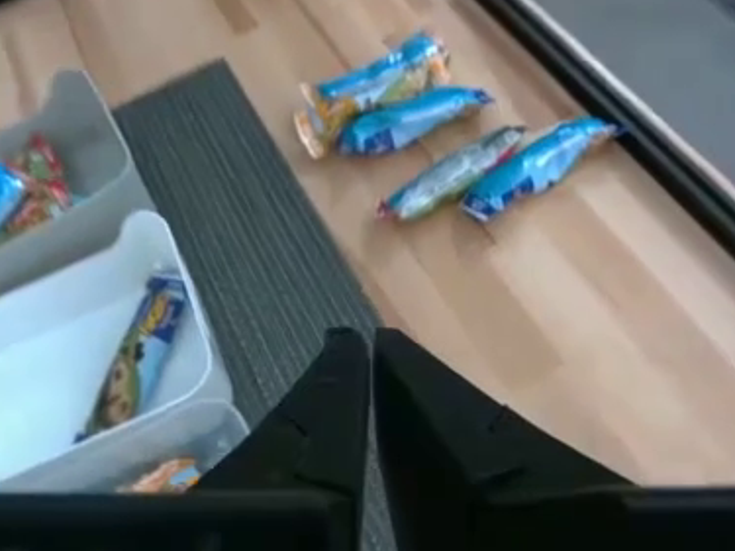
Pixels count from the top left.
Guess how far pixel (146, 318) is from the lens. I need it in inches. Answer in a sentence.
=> The depth of pixel (146, 318) is 17.0in.
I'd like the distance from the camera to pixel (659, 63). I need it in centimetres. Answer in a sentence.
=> The camera is separated from pixel (659, 63) by 161.6cm.
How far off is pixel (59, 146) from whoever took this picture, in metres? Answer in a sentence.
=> The range from the camera to pixel (59, 146) is 0.518m.
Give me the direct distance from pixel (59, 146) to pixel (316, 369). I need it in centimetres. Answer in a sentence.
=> The real-world distance between pixel (59, 146) and pixel (316, 369) is approximately 51.3cm.
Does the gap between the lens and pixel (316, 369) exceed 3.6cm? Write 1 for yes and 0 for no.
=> 1
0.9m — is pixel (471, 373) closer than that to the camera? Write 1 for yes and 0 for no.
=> 1
